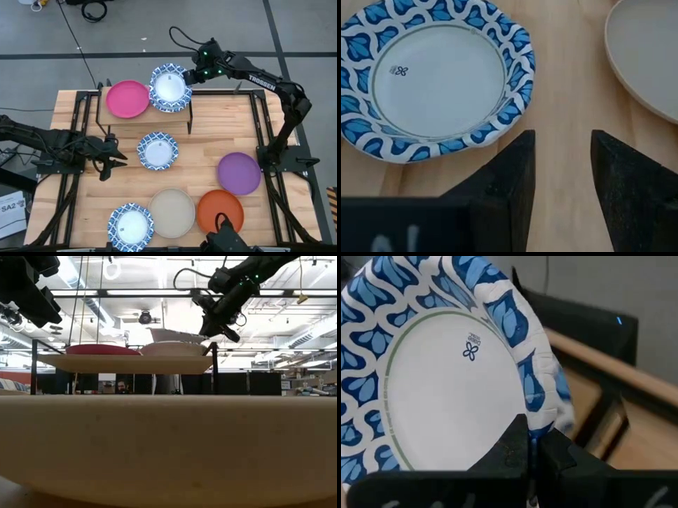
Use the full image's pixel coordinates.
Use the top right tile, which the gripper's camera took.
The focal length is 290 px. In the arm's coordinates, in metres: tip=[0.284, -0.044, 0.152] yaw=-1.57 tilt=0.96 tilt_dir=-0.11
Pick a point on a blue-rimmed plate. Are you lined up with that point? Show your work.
Blue-rimmed plate: at (425, 75)
Spot straight below the gripper: (525, 225)
Error right in the picture ≈ -0.109 m
Error up in the picture ≈ 0.138 m
Picture right, in the arm's axes = (cos(yaw), sin(yaw)) = (cos(-1.57), sin(-1.57)) = (0.001, -1.000)
Picture up, in the arm's axes = (-sin(yaw), cos(yaw)) = (1.000, 0.001)
Move = error right × picture right + error up × picture up = -0.109 × (0.001, -1.000) + 0.138 × (1.000, 0.001) = (0.138, 0.109) m
Goal = tip + move = (0.284, -0.044) + (0.138, 0.109) = (0.422, 0.065) m
Length of the move = √(0.138² + 0.109²) = 0.176 m
Lined up (within 0.02 m)? 0.176 ≥ 0.02, so no
